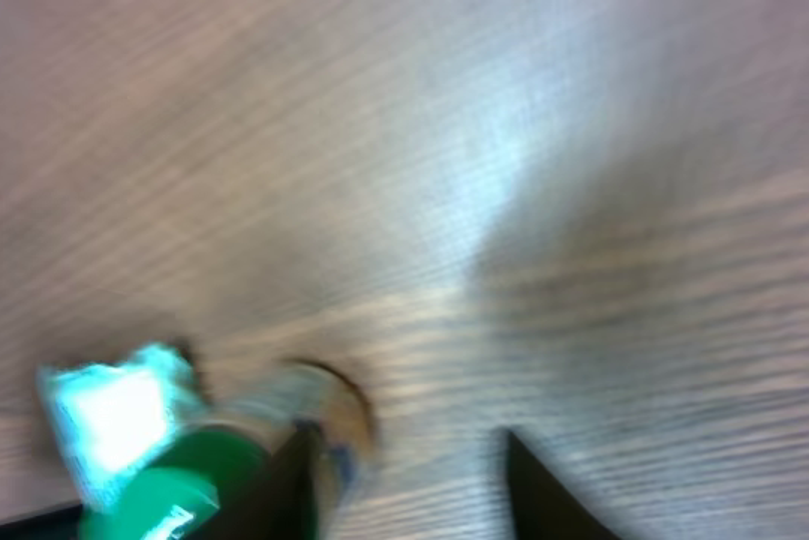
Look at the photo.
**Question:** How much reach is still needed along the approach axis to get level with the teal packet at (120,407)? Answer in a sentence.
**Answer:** The forward distance from the fingertips along the tool axis to the teal packet at (120,407) is 101 mm.

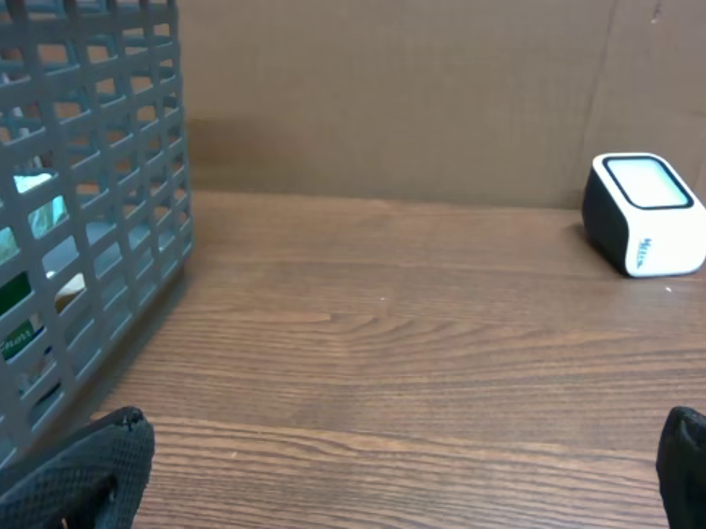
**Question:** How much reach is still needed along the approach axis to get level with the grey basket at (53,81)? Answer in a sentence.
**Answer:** The forward distance from the fingertips along the tool axis to the grey basket at (53,81) is 172 mm.

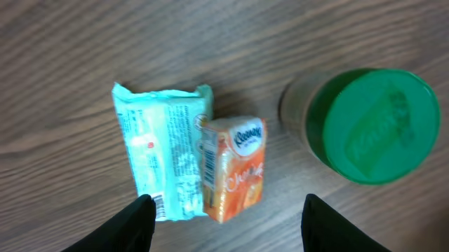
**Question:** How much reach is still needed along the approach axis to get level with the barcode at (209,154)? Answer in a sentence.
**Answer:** The forward distance from the fingertips along the tool axis to the barcode at (209,154) is 70 mm.

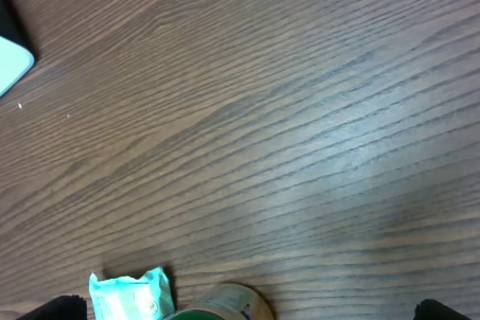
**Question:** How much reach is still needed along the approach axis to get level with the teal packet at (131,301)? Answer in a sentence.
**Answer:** The forward distance from the fingertips along the tool axis to the teal packet at (131,301) is 139 mm.

